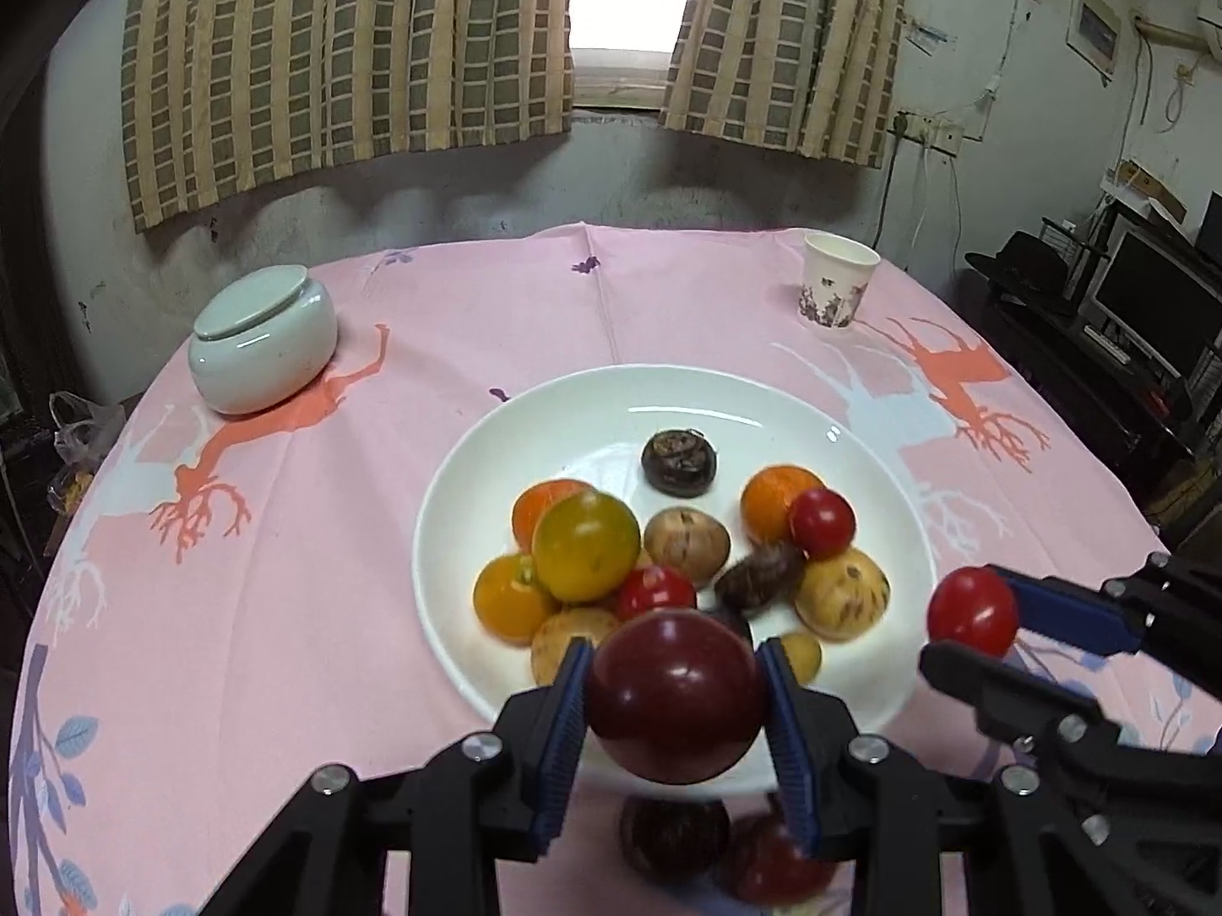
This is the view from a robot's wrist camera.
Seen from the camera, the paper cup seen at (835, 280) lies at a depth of 41 centimetres.
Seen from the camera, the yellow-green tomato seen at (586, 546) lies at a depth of 18 centimetres.
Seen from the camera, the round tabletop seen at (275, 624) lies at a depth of 20 centimetres.
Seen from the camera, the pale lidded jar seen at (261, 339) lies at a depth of 27 centimetres.
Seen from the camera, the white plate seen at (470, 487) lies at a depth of 25 centimetres.
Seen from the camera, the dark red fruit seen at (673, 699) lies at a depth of 9 centimetres.
